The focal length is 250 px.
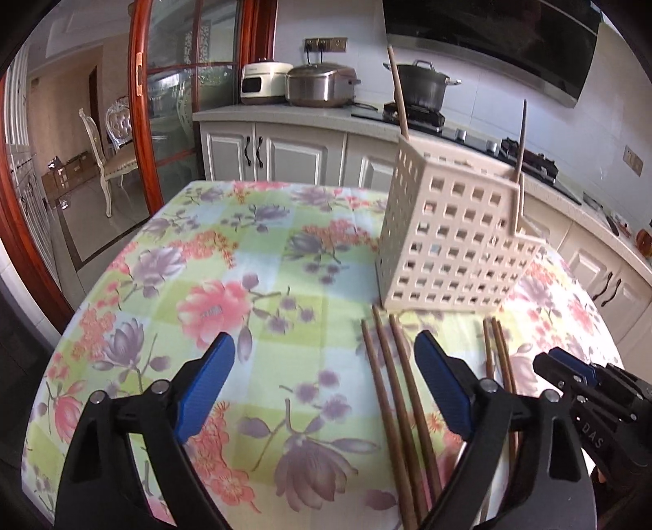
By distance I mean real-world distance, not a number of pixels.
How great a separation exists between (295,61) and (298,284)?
1.458 m

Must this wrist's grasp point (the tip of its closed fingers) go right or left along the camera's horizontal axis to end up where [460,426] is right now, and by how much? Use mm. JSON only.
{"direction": "right", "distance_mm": 43}

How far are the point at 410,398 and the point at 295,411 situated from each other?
0.088 meters

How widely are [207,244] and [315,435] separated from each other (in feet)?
0.824

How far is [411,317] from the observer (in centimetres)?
23.1

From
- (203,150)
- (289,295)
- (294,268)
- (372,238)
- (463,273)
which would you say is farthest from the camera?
(203,150)

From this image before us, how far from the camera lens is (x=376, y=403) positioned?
166mm

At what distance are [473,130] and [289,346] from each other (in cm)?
122.0

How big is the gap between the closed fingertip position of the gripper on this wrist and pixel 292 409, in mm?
75

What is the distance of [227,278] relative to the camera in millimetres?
251

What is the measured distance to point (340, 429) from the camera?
0.150m

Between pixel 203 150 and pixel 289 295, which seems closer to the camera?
pixel 289 295

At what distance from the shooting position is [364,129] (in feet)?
2.065

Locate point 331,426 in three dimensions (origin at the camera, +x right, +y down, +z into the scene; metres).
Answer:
(0.004, 0.110, 0.151)

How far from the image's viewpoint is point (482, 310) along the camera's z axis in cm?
23.0

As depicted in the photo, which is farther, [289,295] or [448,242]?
[289,295]

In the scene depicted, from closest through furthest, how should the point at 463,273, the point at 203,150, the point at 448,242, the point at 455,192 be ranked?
the point at 455,192 → the point at 448,242 → the point at 463,273 → the point at 203,150

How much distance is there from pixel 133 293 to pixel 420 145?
0.332m

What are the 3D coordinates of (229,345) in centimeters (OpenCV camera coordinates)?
(-4.3, 3.5, 10.4)

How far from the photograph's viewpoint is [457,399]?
0.216ft

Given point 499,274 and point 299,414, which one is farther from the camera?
point 499,274

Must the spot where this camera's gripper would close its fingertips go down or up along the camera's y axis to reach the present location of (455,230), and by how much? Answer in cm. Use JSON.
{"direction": "up", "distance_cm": 6.3}

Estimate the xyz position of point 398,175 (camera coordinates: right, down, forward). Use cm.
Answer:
(6.4, -8.0, 20.2)

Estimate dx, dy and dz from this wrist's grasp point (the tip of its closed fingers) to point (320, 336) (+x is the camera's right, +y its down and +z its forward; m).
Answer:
(-0.004, 0.024, 0.078)

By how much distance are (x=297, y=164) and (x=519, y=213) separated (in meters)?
0.767

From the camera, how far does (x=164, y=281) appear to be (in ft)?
0.781

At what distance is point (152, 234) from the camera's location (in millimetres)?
303
